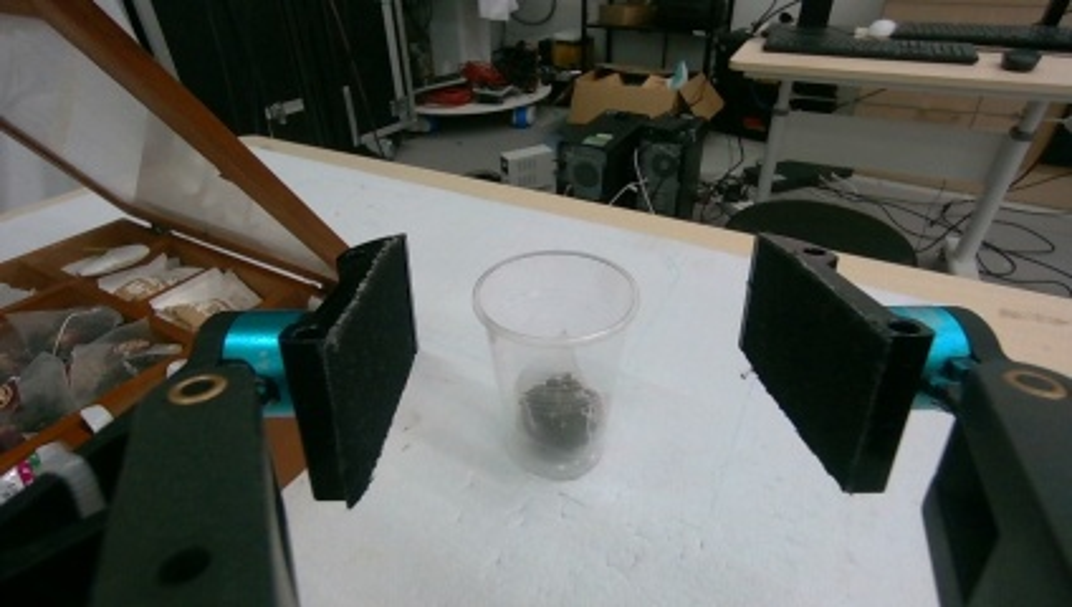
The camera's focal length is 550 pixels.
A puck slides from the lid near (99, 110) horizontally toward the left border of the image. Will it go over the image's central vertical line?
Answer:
No
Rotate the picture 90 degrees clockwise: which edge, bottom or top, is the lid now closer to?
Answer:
Top
